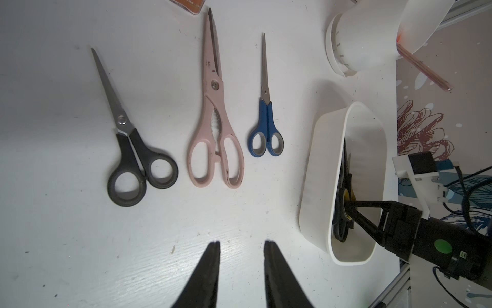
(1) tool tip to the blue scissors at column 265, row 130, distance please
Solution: 18.1 cm.
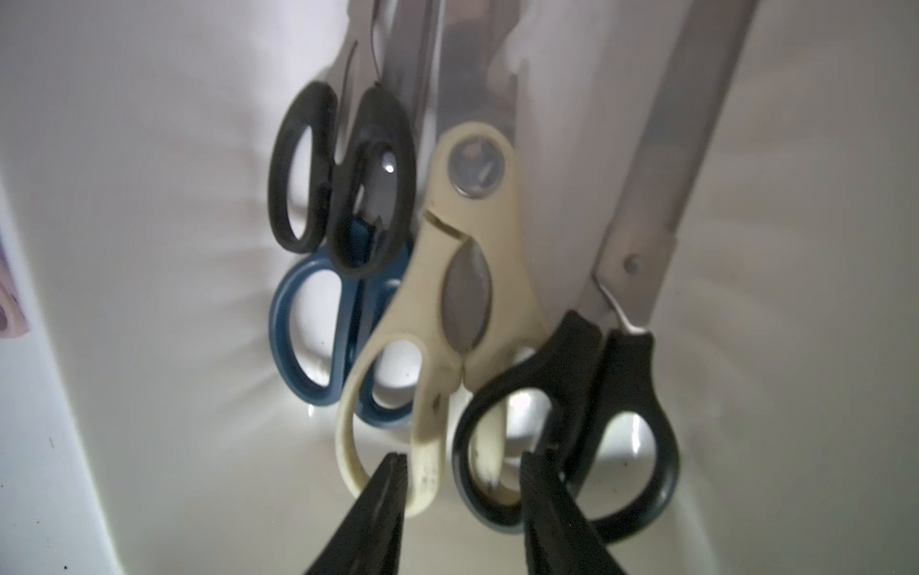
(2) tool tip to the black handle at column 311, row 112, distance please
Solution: 11.3 cm.
